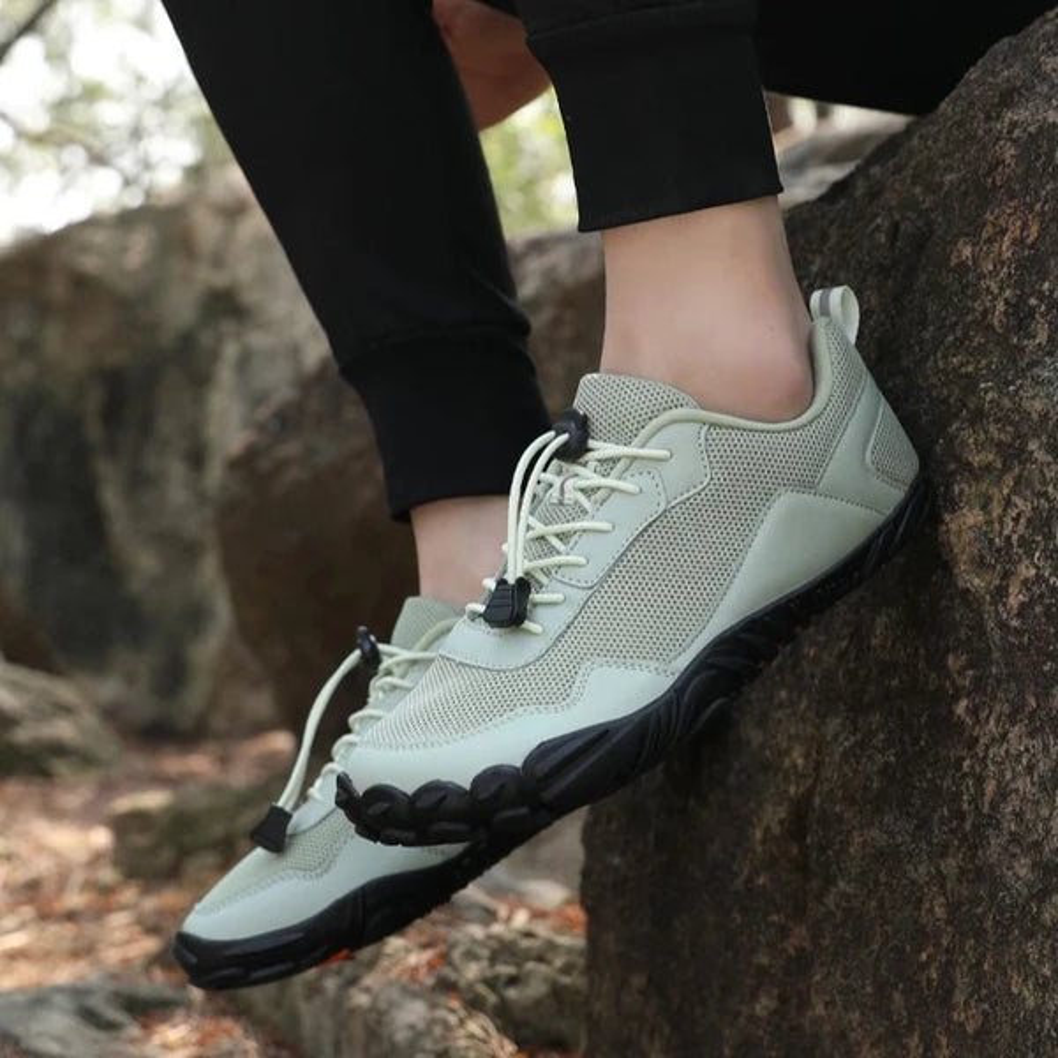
So how far is the surface at (817, 480) from the pant cuff at (448, 413)?
Answer:
18.9 cm.
What's the depth of the athletic sneaker at (640, 595) in this frame?
Answer:
93.7 cm.
From this vantage point, how far off is the rubber outsole tread at (628, 736)?
Answer:
90.6 cm.
I'd like the distance from the camera to the cream elastic shoelace at (357, 725).
Answer:
105.1 cm.
